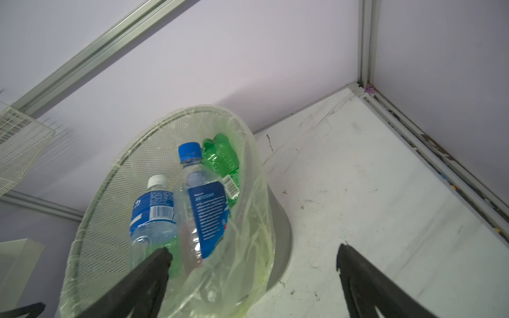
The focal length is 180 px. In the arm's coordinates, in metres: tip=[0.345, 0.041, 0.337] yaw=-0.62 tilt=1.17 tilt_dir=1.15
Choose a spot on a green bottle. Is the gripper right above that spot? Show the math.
Green bottle: at (220, 156)
Spot straight below the gripper: (327, 291)
Error right in the picture ≈ -0.096 m
Error up in the picture ≈ 0.154 m
Picture right, in the arm's axes = (cos(yaw), sin(yaw)) = (cos(-0.62), sin(-0.62)) = (0.814, -0.581)
Picture up, in the arm's axes = (-sin(yaw), cos(yaw)) = (0.581, 0.814)
Move = error right × picture right + error up × picture up = -0.096 × (0.814, -0.581) + 0.154 × (0.581, 0.814) = (0.011, 0.181) m
Target = tip + move = (0.345, 0.041) + (0.011, 0.181) = (0.356, 0.222) m
Distance to move = √(0.011² + 0.181²) = 0.181 m
Lined up (within 0.02 m)? 0.181 ≥ 0.02, so no
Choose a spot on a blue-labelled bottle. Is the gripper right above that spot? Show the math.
Blue-labelled bottle: at (202, 212)
Spot straight below the gripper: (327, 291)
Error right in the picture ≈ -0.093 m
Error up in the picture ≈ 0.059 m
Picture right, in the arm's axes = (cos(yaw), sin(yaw)) = (cos(-0.62), sin(-0.62)) = (0.814, -0.581)
Picture up, in the arm's axes = (-sin(yaw), cos(yaw)) = (0.581, 0.814)
Move = error right × picture right + error up × picture up = -0.093 × (0.814, -0.581) + 0.059 × (0.581, 0.814) = (-0.041, 0.102) m
Target = tip + move = (0.345, 0.041) + (-0.041, 0.102) = (0.304, 0.143) m
Distance to move = √((-0.041)² + 0.102²) = 0.110 m
Lined up (within 0.02 m)? 0.110 ≥ 0.02, so no
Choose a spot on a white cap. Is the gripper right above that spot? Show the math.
White cap: at (158, 179)
Spot straight below the gripper: (327, 291)
Error right in the picture ≈ -0.199 m
Error up in the picture ≈ 0.129 m
Picture right, in the arm's axes = (cos(yaw), sin(yaw)) = (cos(-0.62), sin(-0.62)) = (0.814, -0.581)
Picture up, in the arm's axes = (-sin(yaw), cos(yaw)) = (0.581, 0.814)
Move = error right × picture right + error up × picture up = -0.199 × (0.814, -0.581) + 0.129 × (0.581, 0.814) = (-0.087, 0.221) m
Target = tip + move = (0.345, 0.041) + (-0.087, 0.221) = (0.258, 0.262) m
Distance to move = √((-0.087)² + 0.221²) = 0.238 m
Lined up (within 0.02 m)? 0.238 ≥ 0.02, so no
